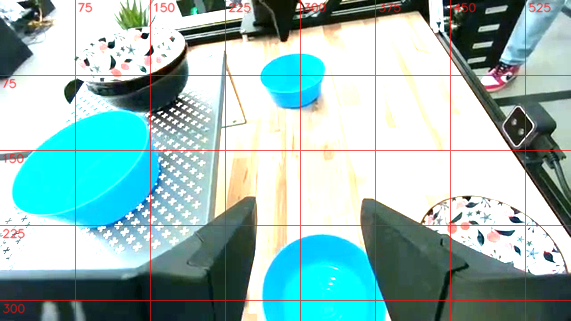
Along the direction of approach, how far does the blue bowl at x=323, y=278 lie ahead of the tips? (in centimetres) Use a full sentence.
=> Counting only the direction the gripper points, the blue bowl at x=323, y=278 is ahead of the jaw tips by 17 cm.
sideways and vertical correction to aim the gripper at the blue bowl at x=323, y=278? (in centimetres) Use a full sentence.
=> The horizontal and vertical correction to target the blue bowl at x=323, y=278 is 3 cm to the right and 18 cm down.
